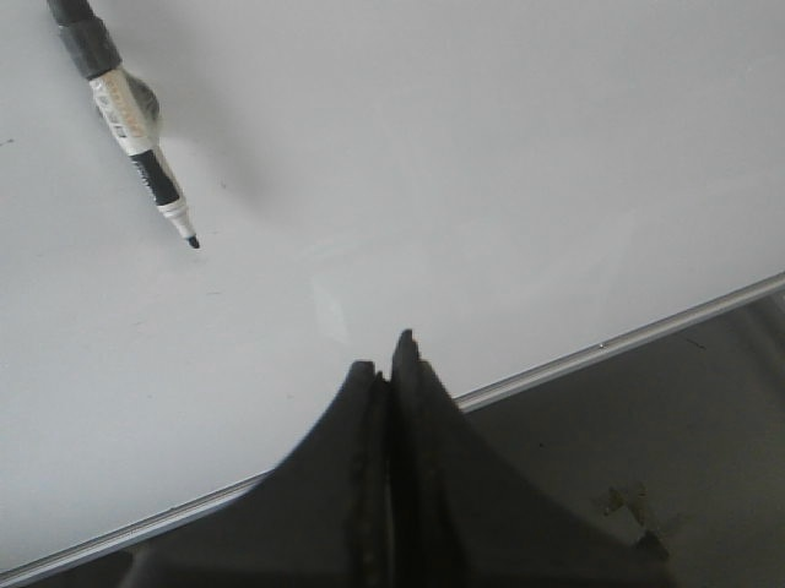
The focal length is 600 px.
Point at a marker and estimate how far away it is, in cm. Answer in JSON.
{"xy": [129, 123], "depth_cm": 28.8}
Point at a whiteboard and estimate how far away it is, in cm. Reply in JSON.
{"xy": [491, 184], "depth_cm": 38.9}
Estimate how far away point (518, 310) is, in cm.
44.4
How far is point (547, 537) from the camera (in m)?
0.062
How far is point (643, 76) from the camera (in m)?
0.382
